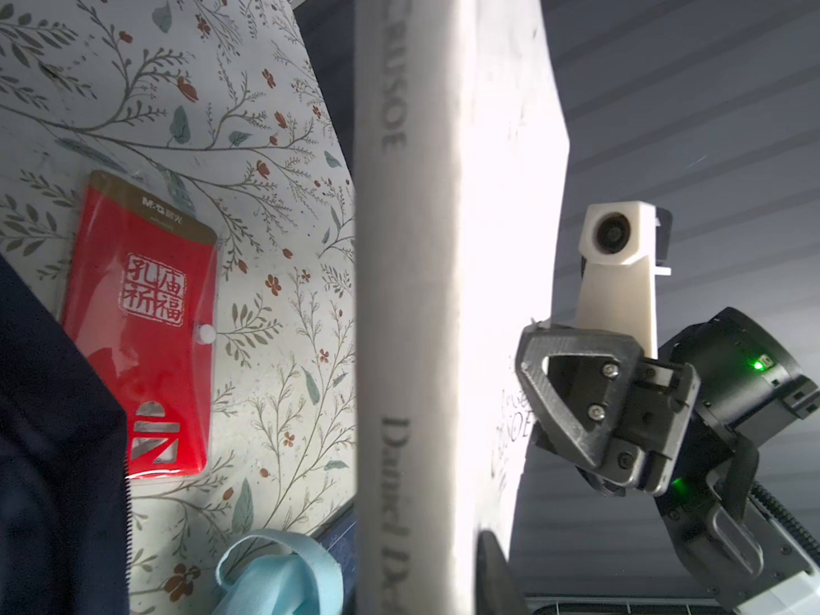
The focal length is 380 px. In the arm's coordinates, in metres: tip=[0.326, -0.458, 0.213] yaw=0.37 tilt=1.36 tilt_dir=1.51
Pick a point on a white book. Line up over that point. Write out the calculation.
White book: pixel (435, 167)
Spot straight below the gripper: (108, 585)
Gap right in the image ≈ -0.070 m, ignoring height (the point only appears right of the landing spot because of the viewpoint)
Gap up in the image ≈ 0.030 m
Image right, in the arm's axes = (cos(yaw), sin(yaw)) = (cos(0.37), sin(0.37)) = (0.932, 0.362)
Image up, in the arm's axes = (-sin(yaw), cos(yaw)) = (-0.362, 0.932)
Move = gap right · image right + gap up · image up = -0.070 · (0.932, 0.362) + 0.030 · (-0.362, 0.932) = (-0.076, 0.003) m
New position = tip + move = (0.326, -0.458) + (-0.076, 0.003) = (0.250, -0.455) m
Distance to move = √((-0.076)² + 0.003²) = 0.076 m
Already lined up (within 0.02 m)? 0.076 ≥ 0.02, so no
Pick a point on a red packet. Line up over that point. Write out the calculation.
Red packet: pixel (143, 268)
Spot straight below the gripper: (108, 585)
Gap right in the image ≈ -0.028 m, ignoring height (the point only appears right of the landing spot because of the viewpoint)
Gap up in the image ≈ 0.151 m
Image right, in the arm's axes = (cos(yaw), sin(yaw)) = (cos(0.37), sin(0.37)) = (0.932, 0.362)
Image up, in the arm's axes = (-sin(yaw), cos(yaw)) = (-0.362, 0.932)
Move = gap right · image right + gap up · image up = -0.028 · (0.932, 0.362) + 0.151 · (-0.362, 0.932) = (-0.081, 0.131) m
New position = tip + move = (0.326, -0.458) + (-0.081, 0.131) = (0.245, -0.327) m
Distance to move = √((-0.081)² + 0.131²) = 0.154 m
Already lined up (within 0.02 m)? 0.154 ≥ 0.02, so no
